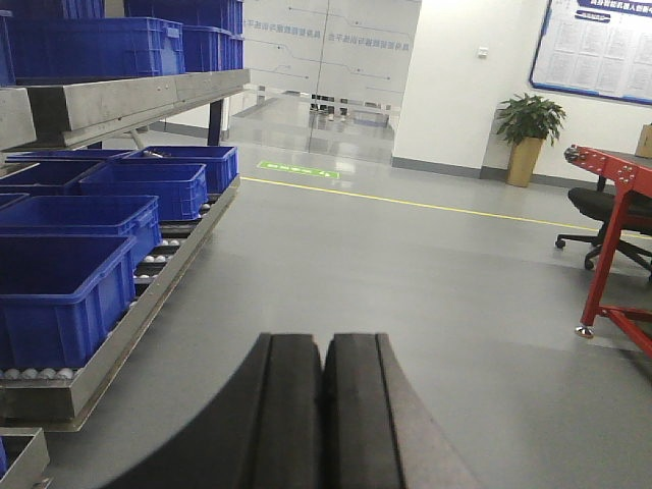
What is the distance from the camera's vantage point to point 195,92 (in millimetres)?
1585

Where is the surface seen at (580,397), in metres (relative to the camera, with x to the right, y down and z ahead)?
(0.933, 0.626, 1.792)

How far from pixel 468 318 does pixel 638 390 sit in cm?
67.4

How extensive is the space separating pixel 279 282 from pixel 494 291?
3.642ft

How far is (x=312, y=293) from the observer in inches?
89.56

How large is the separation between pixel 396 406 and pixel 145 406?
60.50 inches

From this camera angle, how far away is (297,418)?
88 millimetres

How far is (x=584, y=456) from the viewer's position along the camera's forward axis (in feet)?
4.939

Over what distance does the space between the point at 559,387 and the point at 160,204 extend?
5.328 ft

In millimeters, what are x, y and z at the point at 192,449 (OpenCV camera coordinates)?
(-20, 36, 79)

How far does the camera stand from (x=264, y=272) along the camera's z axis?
242.4cm

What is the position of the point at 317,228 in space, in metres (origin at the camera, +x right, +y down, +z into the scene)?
(-0.002, 0.041, 3.143)

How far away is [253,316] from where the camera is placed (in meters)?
2.012

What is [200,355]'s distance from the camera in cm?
172.2

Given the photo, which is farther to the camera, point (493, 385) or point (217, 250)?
point (217, 250)

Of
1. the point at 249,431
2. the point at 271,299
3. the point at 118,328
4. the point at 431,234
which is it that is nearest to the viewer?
the point at 249,431

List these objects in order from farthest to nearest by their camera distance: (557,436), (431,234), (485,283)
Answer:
(431,234) → (485,283) → (557,436)

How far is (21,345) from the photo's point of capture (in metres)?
0.960

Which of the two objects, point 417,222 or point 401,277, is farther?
point 417,222

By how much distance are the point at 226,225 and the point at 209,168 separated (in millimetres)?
721

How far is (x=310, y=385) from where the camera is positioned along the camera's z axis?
9.7 cm

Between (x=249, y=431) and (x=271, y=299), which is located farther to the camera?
(x=271, y=299)
